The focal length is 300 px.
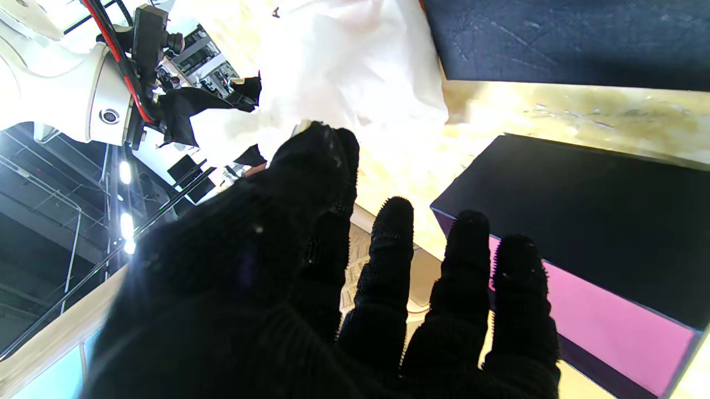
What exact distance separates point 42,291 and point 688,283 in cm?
460.3

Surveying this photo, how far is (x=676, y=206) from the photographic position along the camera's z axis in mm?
126

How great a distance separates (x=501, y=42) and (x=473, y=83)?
0.065m

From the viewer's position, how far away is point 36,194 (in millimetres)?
3488

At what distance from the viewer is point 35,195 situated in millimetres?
3479

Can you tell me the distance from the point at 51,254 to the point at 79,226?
40.2 centimetres

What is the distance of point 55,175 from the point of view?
147.88 inches

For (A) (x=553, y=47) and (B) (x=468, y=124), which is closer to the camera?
(A) (x=553, y=47)

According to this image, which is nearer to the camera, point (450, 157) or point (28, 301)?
point (450, 157)

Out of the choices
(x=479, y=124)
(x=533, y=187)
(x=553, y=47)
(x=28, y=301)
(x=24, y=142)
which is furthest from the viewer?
(x=24, y=142)

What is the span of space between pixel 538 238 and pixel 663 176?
0.061 m

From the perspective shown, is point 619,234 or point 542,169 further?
point 542,169

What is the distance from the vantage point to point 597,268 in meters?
0.125

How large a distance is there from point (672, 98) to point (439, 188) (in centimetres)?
22.7

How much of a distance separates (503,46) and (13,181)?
16.720ft

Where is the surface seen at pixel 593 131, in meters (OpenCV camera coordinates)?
(0.130, -0.039, 0.161)

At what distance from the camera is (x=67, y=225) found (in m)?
3.597

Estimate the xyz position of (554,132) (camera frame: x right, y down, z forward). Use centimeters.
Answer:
(12.1, -4.3, 18.1)

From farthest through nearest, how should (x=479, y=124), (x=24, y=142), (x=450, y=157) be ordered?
(x=24, y=142)
(x=450, y=157)
(x=479, y=124)

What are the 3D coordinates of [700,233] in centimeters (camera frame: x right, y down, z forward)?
(13.6, 1.1, 11.5)

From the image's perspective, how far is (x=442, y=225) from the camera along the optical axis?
201 millimetres

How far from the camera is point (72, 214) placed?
12.032 feet

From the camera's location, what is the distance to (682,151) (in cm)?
13.5
